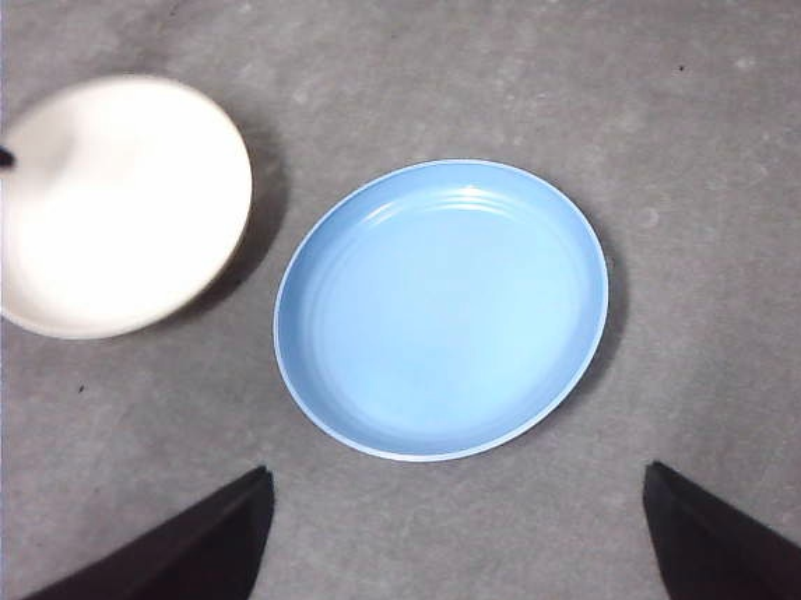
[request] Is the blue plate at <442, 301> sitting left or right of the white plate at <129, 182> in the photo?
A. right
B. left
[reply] A. right
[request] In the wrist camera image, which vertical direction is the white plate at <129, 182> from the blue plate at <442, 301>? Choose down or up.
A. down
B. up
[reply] B. up
